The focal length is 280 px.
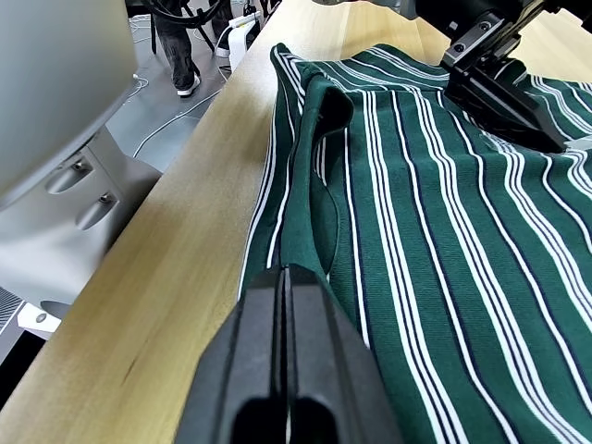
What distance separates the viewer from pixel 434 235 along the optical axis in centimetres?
13.6

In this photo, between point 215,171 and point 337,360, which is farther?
point 215,171

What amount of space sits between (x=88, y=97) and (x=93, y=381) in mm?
114

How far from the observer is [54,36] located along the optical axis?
0.318 feet

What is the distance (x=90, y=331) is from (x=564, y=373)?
0.189 m

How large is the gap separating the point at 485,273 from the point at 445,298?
2.3 cm

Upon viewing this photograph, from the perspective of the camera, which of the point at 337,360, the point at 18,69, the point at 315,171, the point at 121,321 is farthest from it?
the point at 315,171

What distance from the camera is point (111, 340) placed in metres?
0.117

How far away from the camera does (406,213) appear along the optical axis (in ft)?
0.472

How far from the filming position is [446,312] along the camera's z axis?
4.58 inches

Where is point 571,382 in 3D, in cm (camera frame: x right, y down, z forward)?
(10.2, 5.3, 10.1)

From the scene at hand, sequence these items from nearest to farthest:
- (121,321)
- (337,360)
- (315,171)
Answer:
(337,360) < (121,321) < (315,171)

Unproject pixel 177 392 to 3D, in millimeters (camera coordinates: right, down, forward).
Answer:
(-44, 57, 105)

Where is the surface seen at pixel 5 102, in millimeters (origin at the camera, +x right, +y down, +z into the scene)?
(-94, -44, 89)

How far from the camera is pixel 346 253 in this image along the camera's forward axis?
13.3 centimetres

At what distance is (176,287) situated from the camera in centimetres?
13.2

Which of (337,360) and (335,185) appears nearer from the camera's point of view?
(337,360)

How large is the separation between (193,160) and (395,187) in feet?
0.440

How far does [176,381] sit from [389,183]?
138 mm

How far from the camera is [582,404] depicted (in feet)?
0.315

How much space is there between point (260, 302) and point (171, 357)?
0.064 m

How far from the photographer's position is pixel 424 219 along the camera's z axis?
141 mm

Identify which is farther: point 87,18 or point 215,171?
point 215,171
